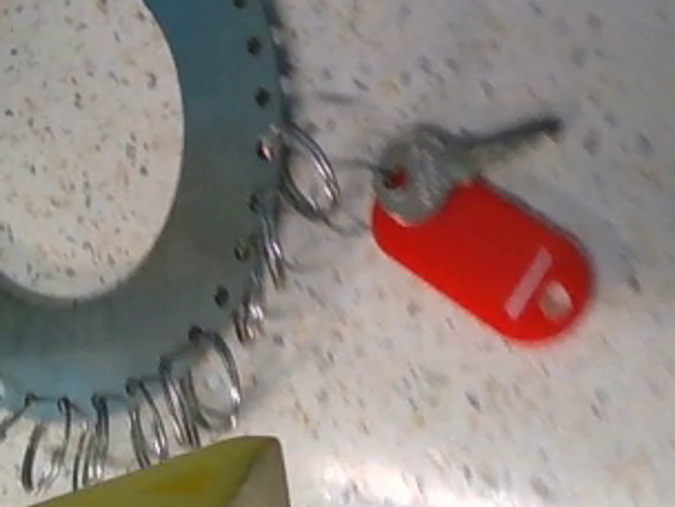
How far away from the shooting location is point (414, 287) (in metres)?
0.180

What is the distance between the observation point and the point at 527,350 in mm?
168

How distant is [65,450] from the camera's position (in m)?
0.234

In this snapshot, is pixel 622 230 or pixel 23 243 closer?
pixel 622 230

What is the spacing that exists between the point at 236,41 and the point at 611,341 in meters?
0.103

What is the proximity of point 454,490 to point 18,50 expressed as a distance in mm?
156

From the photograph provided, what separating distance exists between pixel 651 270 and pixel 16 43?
0.172m

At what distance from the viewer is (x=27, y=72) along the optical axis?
0.767ft

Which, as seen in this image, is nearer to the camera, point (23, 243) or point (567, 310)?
point (567, 310)

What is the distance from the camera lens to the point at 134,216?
21.8 cm

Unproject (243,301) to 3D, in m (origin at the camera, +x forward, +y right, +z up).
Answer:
(0.201, -0.020, -0.010)

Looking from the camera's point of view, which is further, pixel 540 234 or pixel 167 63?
pixel 167 63

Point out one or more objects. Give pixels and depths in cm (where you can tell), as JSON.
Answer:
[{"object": "ring", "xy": [229, 127]}, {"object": "red key", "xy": [485, 256], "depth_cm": 16.6}]

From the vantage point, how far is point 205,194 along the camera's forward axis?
20.4cm

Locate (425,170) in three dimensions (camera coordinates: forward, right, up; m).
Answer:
(0.175, 0.018, 0.017)

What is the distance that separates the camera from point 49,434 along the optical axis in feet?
0.778

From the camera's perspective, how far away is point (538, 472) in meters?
0.168

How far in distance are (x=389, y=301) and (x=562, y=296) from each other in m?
0.038
